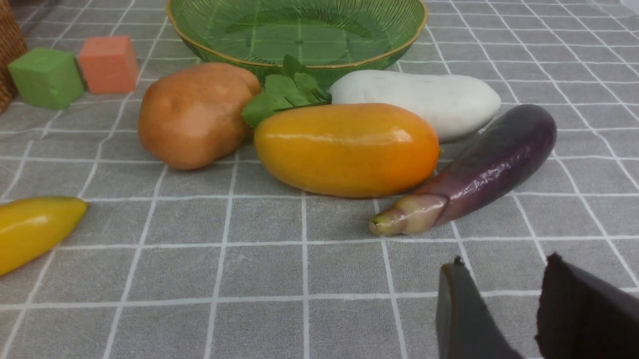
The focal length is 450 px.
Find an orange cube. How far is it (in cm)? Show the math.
Location: (107, 60)
Edge pixels: (106, 36), (110, 92)
Size in the image = √((110 − 106)² + (92 − 36)²) = 56 px
Actual size ≈ 4.7 cm
Distance = focal length × actual size ÷ size in the image = 450 × 4.7 ÷ 56 = 37.8 cm
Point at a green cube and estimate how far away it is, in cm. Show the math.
Location: (45, 73)
Edge pixels: (35, 48), (62, 109)
Size in the image = √((62 − 35)² + (109 − 48)²) = 67 px
Actual size ≈ 5.5 cm
Distance = focal length × actual size ÷ size in the image = 450 × 5.5 ÷ 67 = 36.9 cm
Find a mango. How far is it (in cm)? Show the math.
Location: (351, 150)
Edge pixels: (257, 153), (439, 148)
Size in the image = √((439 − 257)² + (153 − 148)²) = 182 px
Actual size ≈ 11.3 cm
Distance = focal length × actual size ÷ size in the image = 450 × 11.3 ÷ 182 = 27.9 cm
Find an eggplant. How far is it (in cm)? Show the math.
Location: (504, 156)
Edge pixels: (452, 162), (486, 205)
Size in the image = √((486 − 452)² + (205 − 162)²) = 55 px
Actual size ≈ 3.4 cm
Distance = focal length × actual size ÷ size in the image = 450 × 3.4 ÷ 55 = 27.8 cm
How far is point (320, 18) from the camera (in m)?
0.514
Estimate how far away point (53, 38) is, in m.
0.465
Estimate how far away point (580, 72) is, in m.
0.447
